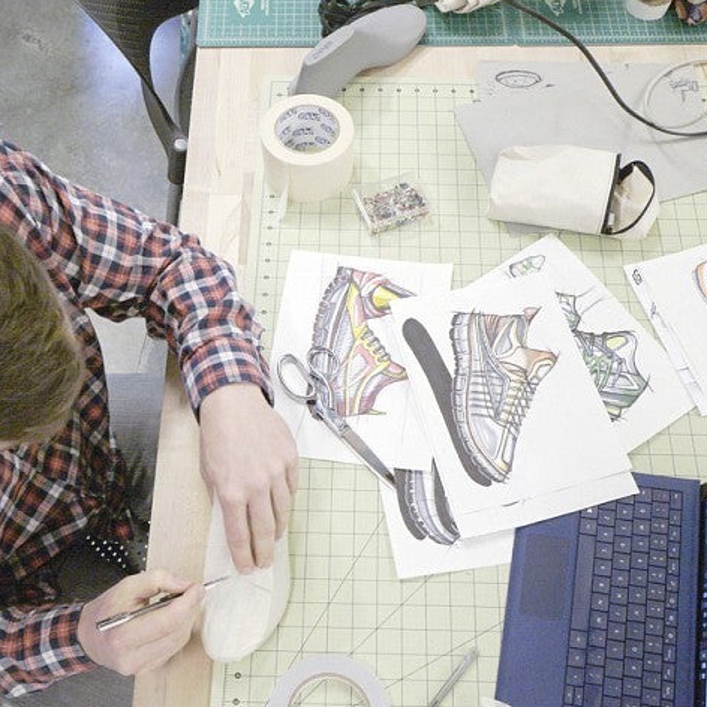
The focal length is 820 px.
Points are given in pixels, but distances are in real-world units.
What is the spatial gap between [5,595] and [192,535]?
0.94 ft

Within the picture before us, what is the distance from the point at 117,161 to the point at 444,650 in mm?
1671

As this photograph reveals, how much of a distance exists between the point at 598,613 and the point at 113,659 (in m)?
0.48

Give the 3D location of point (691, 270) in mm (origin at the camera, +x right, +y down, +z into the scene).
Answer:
(415, -102, 1017)

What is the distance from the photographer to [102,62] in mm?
2240

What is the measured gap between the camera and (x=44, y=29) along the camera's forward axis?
7.48ft

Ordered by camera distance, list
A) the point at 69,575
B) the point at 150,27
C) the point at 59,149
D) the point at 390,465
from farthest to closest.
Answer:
the point at 59,149 → the point at 150,27 → the point at 69,575 → the point at 390,465

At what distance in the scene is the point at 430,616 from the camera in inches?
32.4

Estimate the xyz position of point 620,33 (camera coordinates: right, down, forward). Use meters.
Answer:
(0.39, -0.46, 1.21)

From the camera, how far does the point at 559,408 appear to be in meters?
0.92

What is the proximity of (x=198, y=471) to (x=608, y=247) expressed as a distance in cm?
57

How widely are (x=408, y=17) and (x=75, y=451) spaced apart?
0.73 m

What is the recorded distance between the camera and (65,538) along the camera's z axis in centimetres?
100

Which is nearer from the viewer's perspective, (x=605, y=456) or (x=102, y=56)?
(x=605, y=456)

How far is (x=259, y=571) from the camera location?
2.64ft

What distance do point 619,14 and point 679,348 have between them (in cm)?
56

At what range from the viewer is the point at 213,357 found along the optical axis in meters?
0.87

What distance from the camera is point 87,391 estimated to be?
990 mm

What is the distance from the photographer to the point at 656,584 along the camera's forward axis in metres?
0.84

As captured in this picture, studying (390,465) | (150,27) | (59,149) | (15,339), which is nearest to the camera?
(15,339)

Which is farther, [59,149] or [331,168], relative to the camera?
[59,149]

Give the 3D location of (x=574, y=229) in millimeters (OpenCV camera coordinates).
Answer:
(275, -153, 1029)
